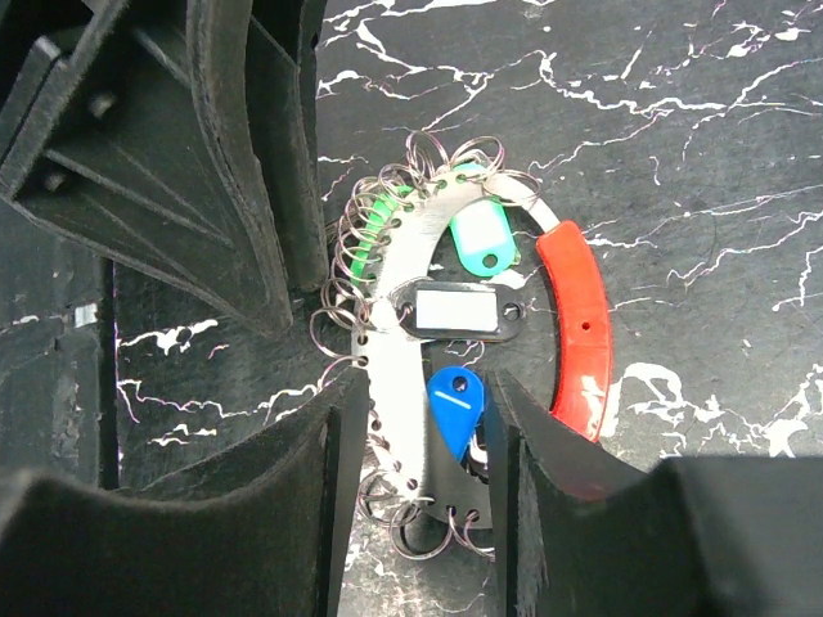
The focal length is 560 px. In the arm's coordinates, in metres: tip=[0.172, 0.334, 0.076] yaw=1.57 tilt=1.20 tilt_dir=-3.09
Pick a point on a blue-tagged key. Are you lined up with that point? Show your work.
Blue-tagged key: pixel (457, 392)
Going straight down, the gripper lands at: (445, 409)
Error right in the image: about 0.004 m
Error up in the image: about 0.006 m
Image right, in the arm's axes = (cos(yaw), sin(yaw)) = (cos(1.57), sin(1.57)) = (0.001, 1.000)
Image up, in the arm's axes = (-sin(yaw), cos(yaw)) = (-1.000, 0.001)
Move = error right * image right + error up * image up = 0.004 * (0.001, 1.000) + 0.006 * (-1.000, 0.001) = (-0.006, 0.004) m
New position = tip + move = (0.172, 0.334) + (-0.006, 0.004) = (0.166, 0.338) m
Distance to move = sqrt((-0.006)^2 + 0.004^2) = 0.007 m
Lined up (within 0.02 m)? 0.007 < 0.02, so yes
